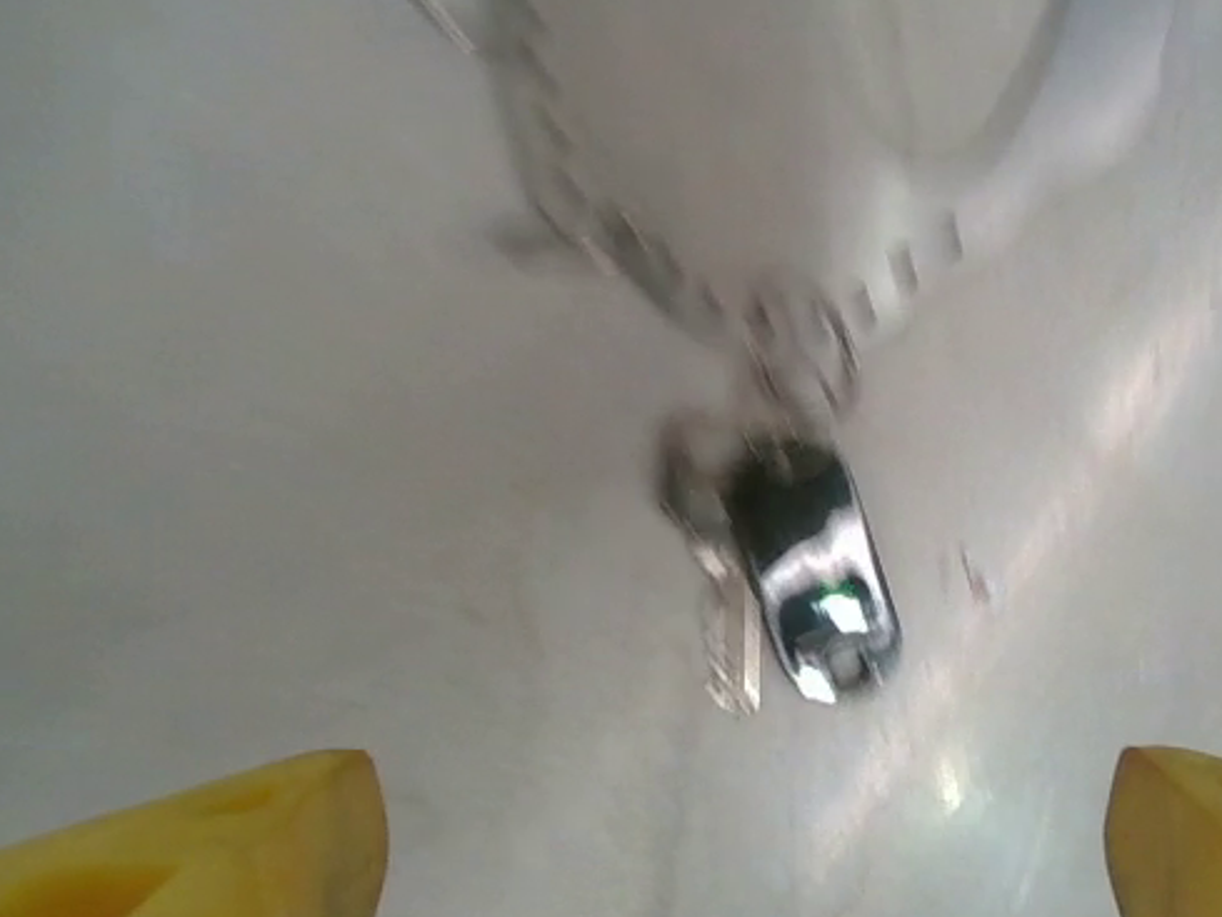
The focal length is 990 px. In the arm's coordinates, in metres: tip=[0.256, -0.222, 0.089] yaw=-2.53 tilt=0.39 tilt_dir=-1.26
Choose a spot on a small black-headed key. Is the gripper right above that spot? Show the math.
Small black-headed key: at (805, 575)
Going straight down, the gripper lands at: (685, 601)
Offset right in the picture ≈ 0.021 m
Offset up in the picture ≈ 0.004 m
Picture right, in the arm's axes = (cos(yaw), sin(yaw)) = (cos(-2.53), sin(-2.53)) = (-0.819, -0.574)
Picture up, in the arm's axes = (-sin(yaw), cos(yaw)) = (0.574, -0.819)
Move = offset right × picture right + offset up × picture up = 0.021 × (-0.819, -0.574) + 0.004 × (0.574, -0.819) = (-0.015, -0.015) m
Goal = tip + move = (0.256, -0.222) + (-0.015, -0.015) = (0.241, -0.237) m
Length of the move = √((-0.015)² + (-0.015)²) = 0.021 m
Lined up (within 0.02 m)? 0.021 ≥ 0.02, so no
